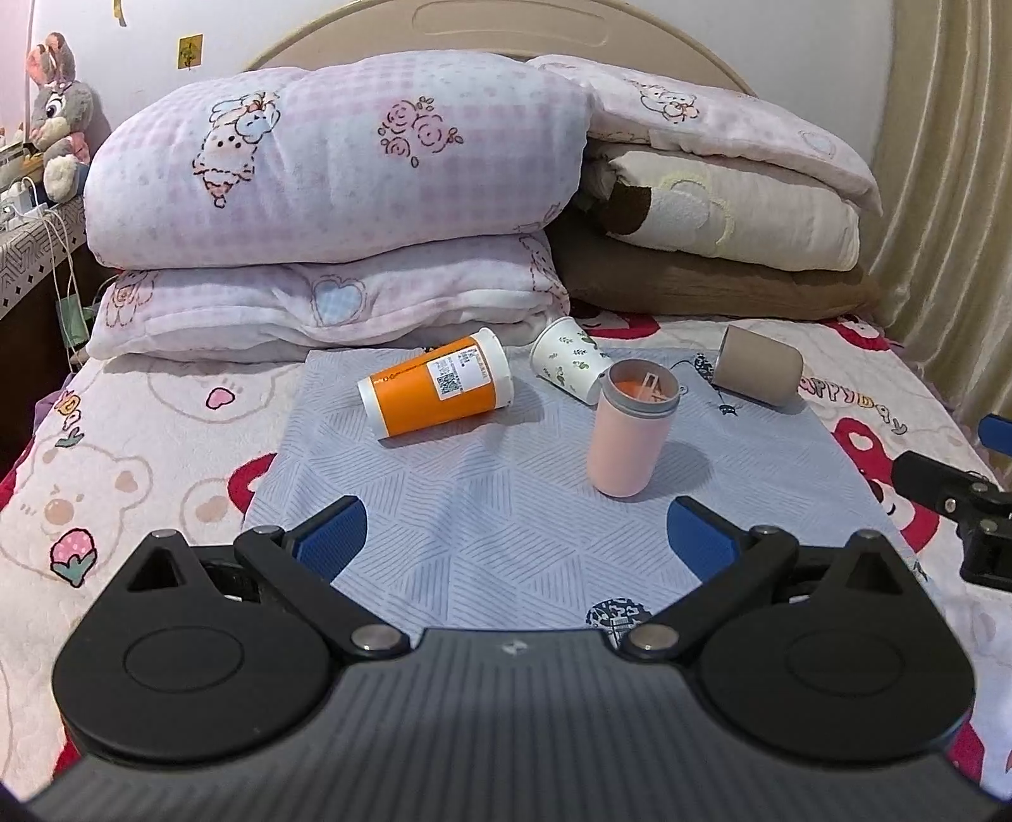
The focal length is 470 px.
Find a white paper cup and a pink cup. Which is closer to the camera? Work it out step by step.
White paper cup: at (567, 358), depth ≈ 48.2 cm
Pink cup: at (637, 403), depth ≈ 32.8 cm
Comparison: 32.8 < 48.2
Closer: pink cup
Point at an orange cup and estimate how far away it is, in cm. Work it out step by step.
Position in the image: (462, 378)
Opposite edges: (365, 409), (507, 362)
Size in pixels = √((507 − 365)² + (409 − 362)²) = 150 px
Real size ≈ 13.4 cm
Distance from the camera = focal length × real size ÷ size in pixels = 470 × 13.4 ÷ 150 = 42.0 cm
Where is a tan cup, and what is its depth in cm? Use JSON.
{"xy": [757, 367], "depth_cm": 48.8}
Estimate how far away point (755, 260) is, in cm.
66.1
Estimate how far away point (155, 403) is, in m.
0.453
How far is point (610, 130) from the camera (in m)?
0.556
